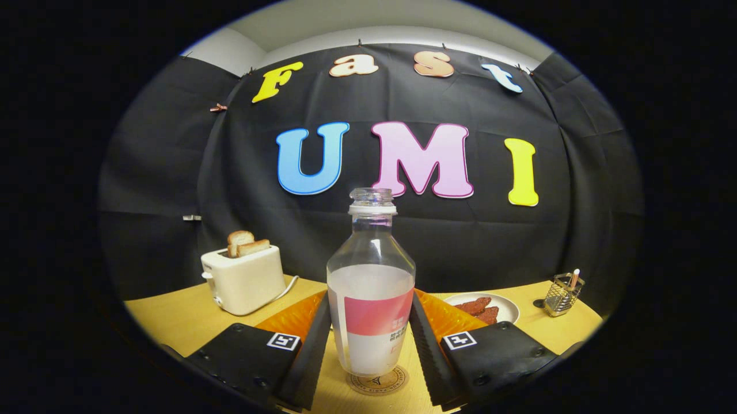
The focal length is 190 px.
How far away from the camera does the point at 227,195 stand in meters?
0.787

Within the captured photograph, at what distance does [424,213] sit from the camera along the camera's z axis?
0.612 meters

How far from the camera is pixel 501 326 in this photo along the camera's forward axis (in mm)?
64

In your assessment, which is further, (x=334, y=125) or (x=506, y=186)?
(x=334, y=125)

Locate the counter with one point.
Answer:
(173, 322)

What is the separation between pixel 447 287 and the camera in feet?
1.992

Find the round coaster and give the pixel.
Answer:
(378,381)

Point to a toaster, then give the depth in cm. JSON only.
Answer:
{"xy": [243, 282], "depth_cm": 31.8}

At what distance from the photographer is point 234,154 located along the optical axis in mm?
767

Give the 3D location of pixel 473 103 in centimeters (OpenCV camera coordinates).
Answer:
(40.4, -51.6, 55.4)

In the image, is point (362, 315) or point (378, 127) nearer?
point (362, 315)

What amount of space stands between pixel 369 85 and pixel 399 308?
87.4 centimetres

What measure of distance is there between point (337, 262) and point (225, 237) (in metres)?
1.045

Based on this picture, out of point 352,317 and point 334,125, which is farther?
point 334,125

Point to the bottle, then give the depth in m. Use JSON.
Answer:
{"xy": [371, 287], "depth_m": 0.100}

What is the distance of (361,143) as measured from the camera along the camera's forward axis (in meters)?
0.640

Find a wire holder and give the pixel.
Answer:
[563,295]

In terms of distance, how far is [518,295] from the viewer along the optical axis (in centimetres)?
38.1

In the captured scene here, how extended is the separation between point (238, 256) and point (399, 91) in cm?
84.3

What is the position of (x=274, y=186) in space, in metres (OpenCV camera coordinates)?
(-0.418, -0.138, 0.716)

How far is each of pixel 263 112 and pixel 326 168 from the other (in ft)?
1.923

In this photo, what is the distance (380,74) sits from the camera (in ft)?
2.017
